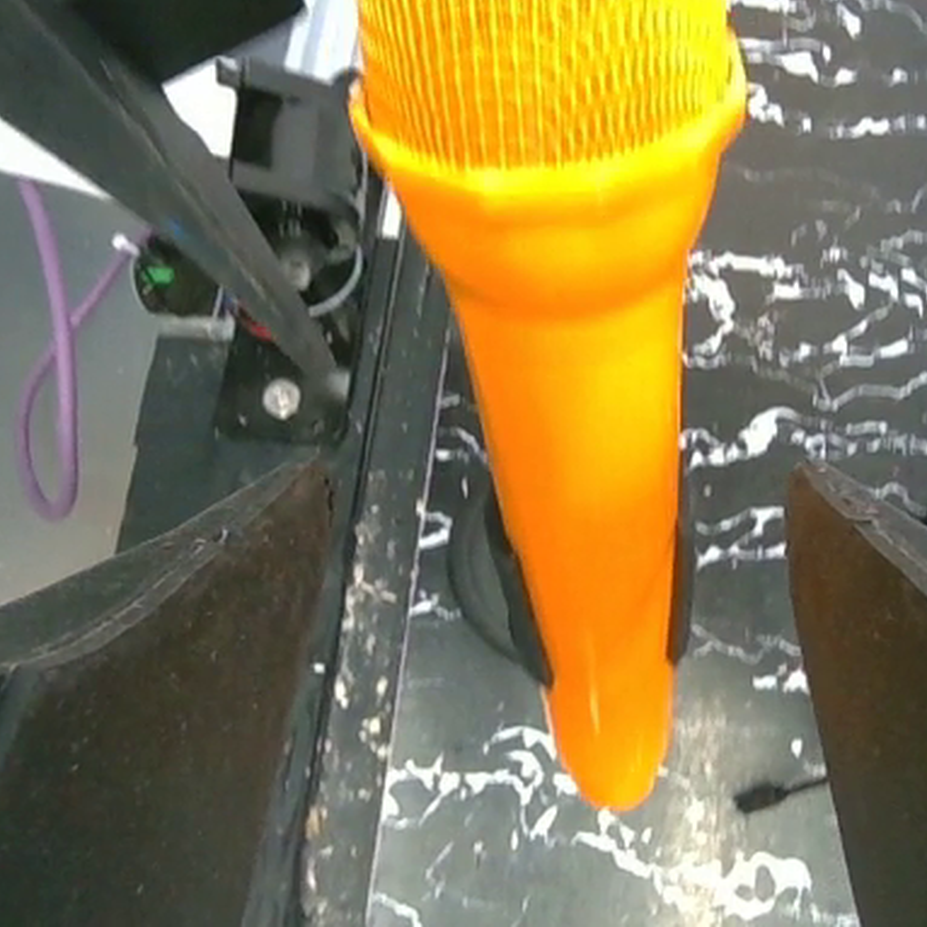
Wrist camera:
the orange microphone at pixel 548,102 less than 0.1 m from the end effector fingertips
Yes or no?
yes
